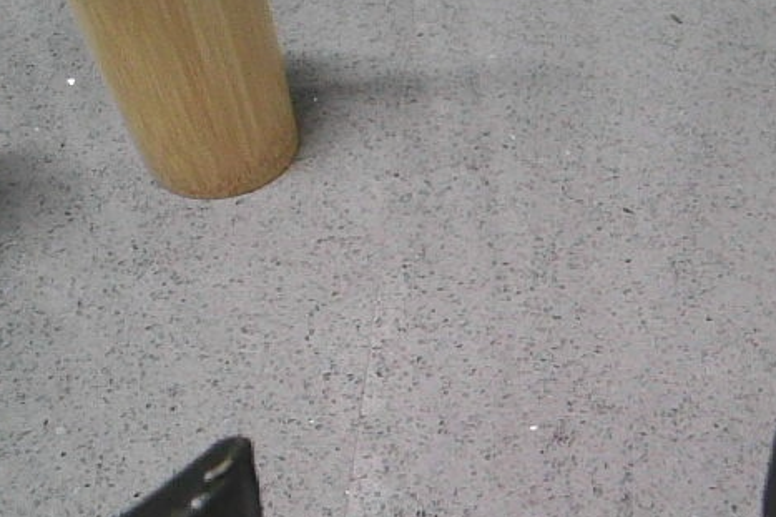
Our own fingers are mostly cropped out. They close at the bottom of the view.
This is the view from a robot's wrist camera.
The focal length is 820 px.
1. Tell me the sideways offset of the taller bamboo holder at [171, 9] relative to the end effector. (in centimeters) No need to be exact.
14 cm left
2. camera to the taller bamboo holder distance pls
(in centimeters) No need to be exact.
33 cm
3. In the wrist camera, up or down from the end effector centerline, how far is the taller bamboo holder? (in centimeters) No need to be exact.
5 cm up
